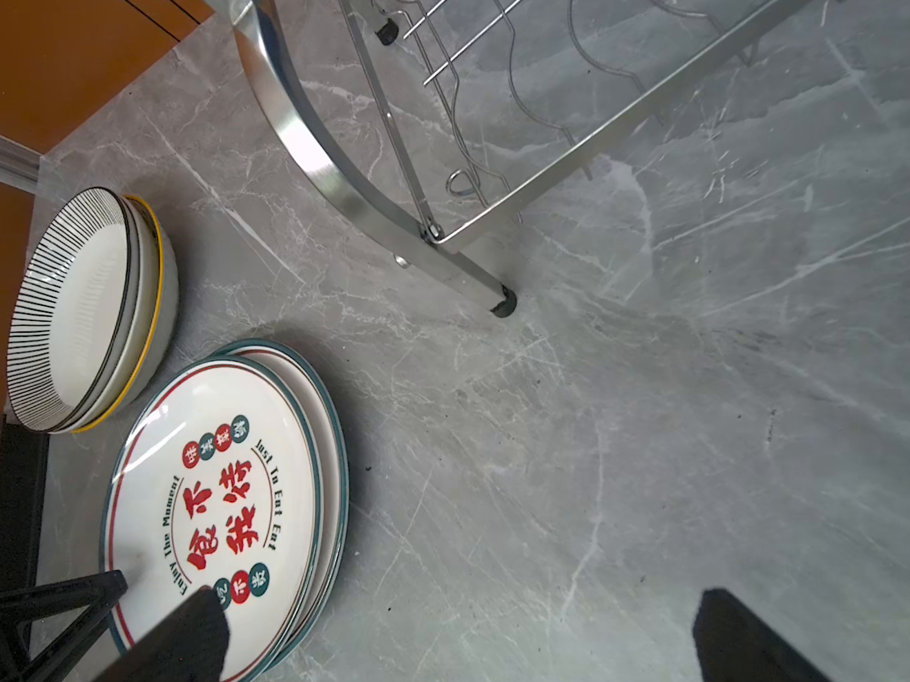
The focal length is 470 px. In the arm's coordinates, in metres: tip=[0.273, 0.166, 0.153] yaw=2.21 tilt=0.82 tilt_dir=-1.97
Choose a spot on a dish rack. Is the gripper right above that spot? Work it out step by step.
Dish rack: pixel (305, 134)
Where the gripper would land: (618, 532)
Offset right in the image ≈ -0.063 m
Offset up in the image ≈ 0.128 m
Image right, in the arm's axes = (cos(yaw), sin(yaw)) = (cos(2.21), sin(2.21)) = (-0.597, 0.803)
Image up, in the arm's axes = (-sin(yaw), cos(yaw)) = (-0.803, -0.597)
Move = offset right × image right + offset up × image up = -0.063 × (-0.597, 0.803) + 0.128 × (-0.803, -0.597) = (-0.065, -0.127) m
Goal = tip + move = (0.273, 0.166) + (-0.065, -0.127) = (0.208, 0.039) m
Length of the move = √((-0.065)² + (-0.127)²) = 0.143 m
Lined up (within 0.02 m)? 0.143 ≥ 0.02, so no
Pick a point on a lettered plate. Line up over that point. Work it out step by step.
Lettered plate: pixel (213, 503)
Where the gripper would land: (618, 532)
Offset right in the image ≈ -0.274 m
Offset up in the image ≈ 0.003 m
Image right, in the arm's axes = (cos(yaw), sin(yaw)) = (cos(2.21), sin(2.21)) = (-0.597, 0.803)
Image up, in the arm's axes = (-sin(yaw), cos(yaw)) = (-0.803, -0.597)
Move = offset right × image right + offset up × image up = -0.274 × (-0.597, 0.803) + 0.003 × (-0.803, -0.597) = (0.161, -0.222) m
Goal = tip + move = (0.273, 0.166) + (0.161, -0.222) = (0.434, -0.056) m
Length of the move = √(0.161² + (-0.222)²) = 0.274 m
Lined up before moving (within 0.02 m)? 0.274 ≥ 0.02, so no
